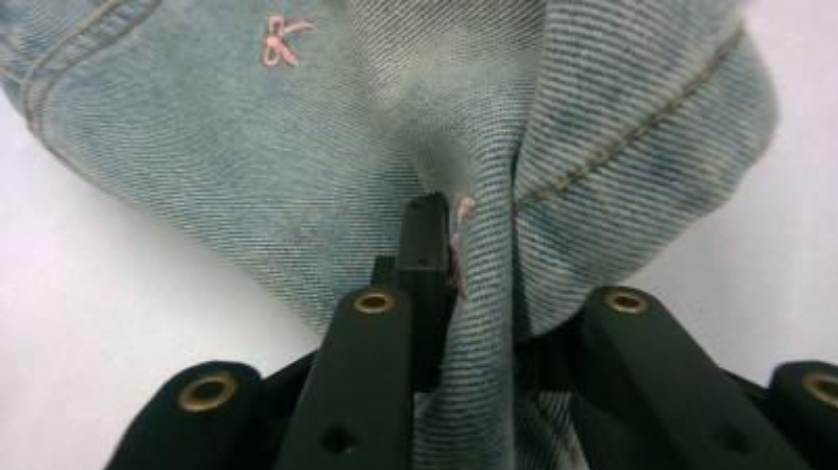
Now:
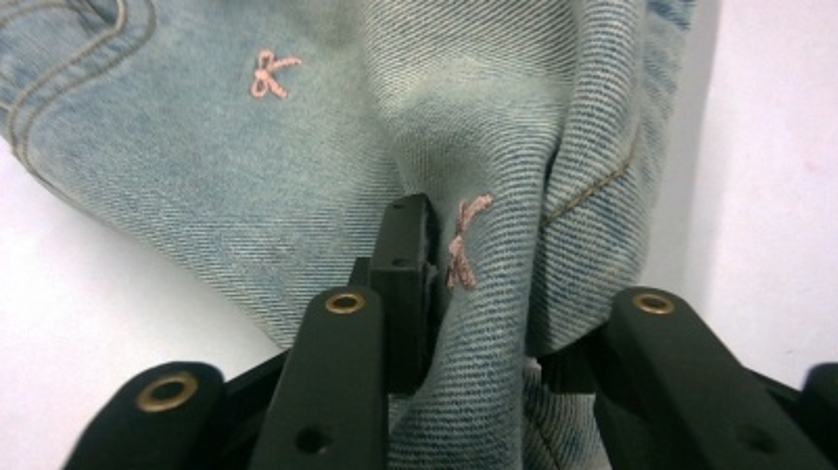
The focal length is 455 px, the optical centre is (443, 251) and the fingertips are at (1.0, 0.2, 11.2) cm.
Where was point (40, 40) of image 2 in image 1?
[48, 10]
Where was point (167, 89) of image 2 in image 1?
[179, 60]
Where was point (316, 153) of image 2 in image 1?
[334, 127]
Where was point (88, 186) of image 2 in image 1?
[106, 164]
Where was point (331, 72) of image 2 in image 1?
[344, 36]
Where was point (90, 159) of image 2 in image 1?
[107, 136]
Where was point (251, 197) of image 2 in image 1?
[271, 176]
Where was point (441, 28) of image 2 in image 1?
out of view
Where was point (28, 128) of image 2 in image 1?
[41, 103]
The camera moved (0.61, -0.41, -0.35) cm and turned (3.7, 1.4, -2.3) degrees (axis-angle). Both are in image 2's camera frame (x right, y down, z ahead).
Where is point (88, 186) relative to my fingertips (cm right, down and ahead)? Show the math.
Same point in image 1: (106, 164)
Lens distortion: small
Corrected for the turn = (106, 164) rotated by (-3.7, -1.4, 2.3) degrees = (96, 179)
Parallax in x = 96 − 88 = 8 px, too small to triangulate
Depth ≈ 11.9 cm
Right of the camera = (x − centre x) × depth / focal length = (88 − 443) × 11.9 / 455 = -9.3 cm
Down from the camera = (y − centre y) × depth / focal length = (186 − 251) × 11.9 / 455 = -1.7 cm
From the fingertips = (right, down, depth) − fingertips = (-9.3, -1.7, 11.9) − (1.0, 0.2, 11.2) = (-10.3, -1.9, 0.7) cm
Is that point where the fingertips would close? no
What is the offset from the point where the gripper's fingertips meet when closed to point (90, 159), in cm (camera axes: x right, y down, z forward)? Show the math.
Same point in image 1: (107, 136)
Lens distortion: small
Corrected for the turn = (107, 136) rotated by (-3.7, -1.4, 2.3) degrees = (99, 151)
Parallax in x = 99 − 90 = 9 px, too small to triangulate
Depth ≈ 12.2 cm
Right of the camera = (x − centre x) × depth / focal length = (90 − 443) × 12.2 / 455 = -9.5 cm
Down from the camera = (y − centre y) × depth / focal length = (159 − 251) × 12.2 / 455 = -2.5 cm
From the fingertips = (right, down, depth) − fingertips = (-9.5, -2.5, 12.2) − (1.0, 0.2, 11.2) = (-10.5, -2.7, 1.0) cm
Is that point where the fingertips would close? no
